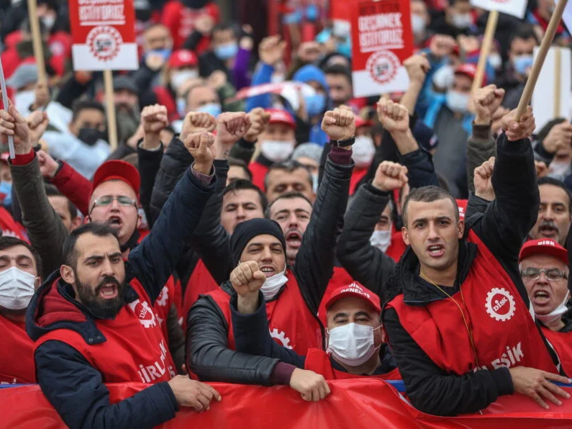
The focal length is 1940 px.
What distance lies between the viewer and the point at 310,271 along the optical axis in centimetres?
1083

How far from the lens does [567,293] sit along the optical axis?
10844 millimetres

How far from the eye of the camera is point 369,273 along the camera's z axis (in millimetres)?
11441

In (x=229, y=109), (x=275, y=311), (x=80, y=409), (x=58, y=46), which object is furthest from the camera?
(x=58, y=46)

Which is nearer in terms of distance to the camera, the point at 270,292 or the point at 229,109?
the point at 270,292

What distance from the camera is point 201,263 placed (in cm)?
1222

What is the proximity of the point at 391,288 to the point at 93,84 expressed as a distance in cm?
1600

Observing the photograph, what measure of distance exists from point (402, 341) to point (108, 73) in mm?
7602

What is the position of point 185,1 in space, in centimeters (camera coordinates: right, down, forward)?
(-163, -344, 3141)

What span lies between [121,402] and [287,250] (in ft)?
11.9

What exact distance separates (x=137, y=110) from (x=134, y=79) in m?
2.96

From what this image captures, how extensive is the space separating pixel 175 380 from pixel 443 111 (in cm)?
1014

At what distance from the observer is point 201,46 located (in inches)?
1105

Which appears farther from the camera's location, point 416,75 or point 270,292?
point 416,75

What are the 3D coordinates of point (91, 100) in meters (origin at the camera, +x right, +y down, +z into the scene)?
(-1.94, -1.13, 19.27)

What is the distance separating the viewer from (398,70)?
52.6 feet

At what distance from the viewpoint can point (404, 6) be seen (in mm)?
15865

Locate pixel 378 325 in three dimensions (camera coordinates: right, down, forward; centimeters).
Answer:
(49, 59, 1033)

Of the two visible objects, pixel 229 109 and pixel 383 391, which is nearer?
pixel 383 391

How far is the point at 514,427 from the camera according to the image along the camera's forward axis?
28.3 ft

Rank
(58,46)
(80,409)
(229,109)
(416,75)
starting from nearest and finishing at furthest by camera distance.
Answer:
(80,409)
(416,75)
(229,109)
(58,46)

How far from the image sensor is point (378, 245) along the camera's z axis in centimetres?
1290

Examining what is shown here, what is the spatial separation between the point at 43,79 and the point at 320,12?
15.5 m
